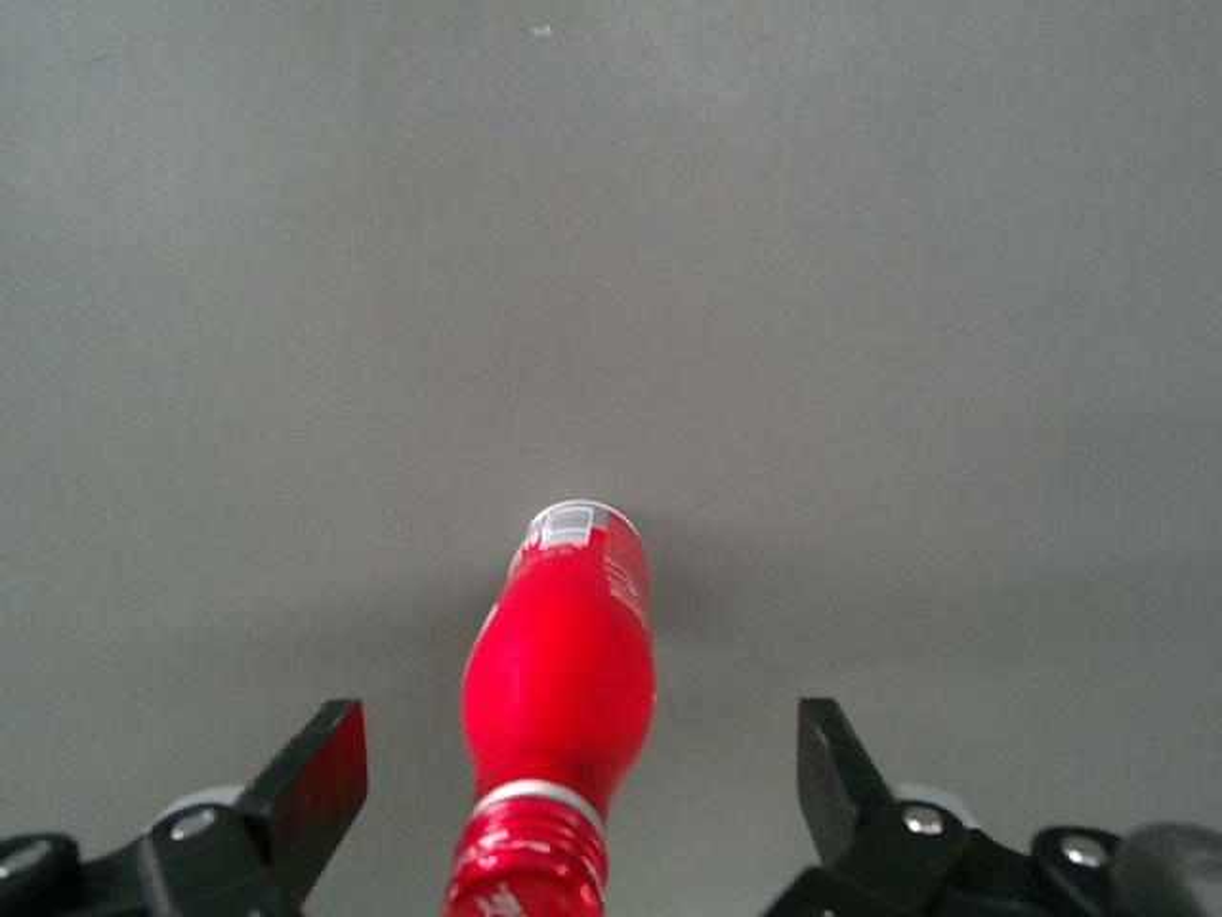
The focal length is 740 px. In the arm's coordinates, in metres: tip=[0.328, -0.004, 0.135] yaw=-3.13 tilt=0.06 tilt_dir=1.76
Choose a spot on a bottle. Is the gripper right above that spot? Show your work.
Bottle: at (558, 686)
Where the gripper would land: (577, 680)
Gap right in the image ≈ -0.004 m
Gap up in the image ≈ -0.001 m
Image right, in the arm's axes = (cos(yaw), sin(yaw)) = (cos(-3.13), sin(-3.13)) = (-1.000, -0.012)
Image up, in the arm's axes = (-sin(yaw), cos(yaw)) = (0.012, -1.000)
Move = gap right × image right + gap up × image up = -0.004 × (-1.000, -0.012) + (-0.001) × (0.012, -1.000) = (0.004, 0.001) m
New position = tip + move = (0.328, -0.004) + (0.004, 0.001) = (0.332, -0.003) m
Distance to move = √(0.004² + 0.001²) = 0.004 m
Lined up (within 0.02 m)? 0.004 < 0.02, so yes
